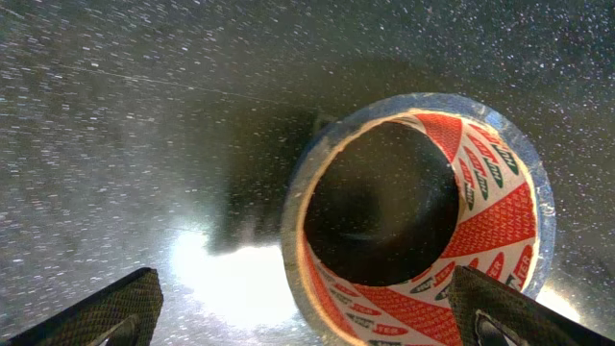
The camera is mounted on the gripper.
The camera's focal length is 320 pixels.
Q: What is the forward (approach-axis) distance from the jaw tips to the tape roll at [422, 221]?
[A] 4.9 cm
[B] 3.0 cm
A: A
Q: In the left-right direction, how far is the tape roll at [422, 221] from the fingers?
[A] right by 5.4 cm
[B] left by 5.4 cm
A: A
